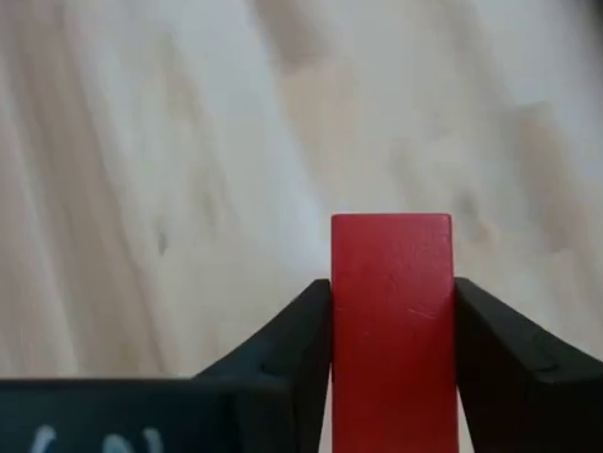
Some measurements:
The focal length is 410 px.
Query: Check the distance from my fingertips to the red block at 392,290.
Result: 1.5 cm.
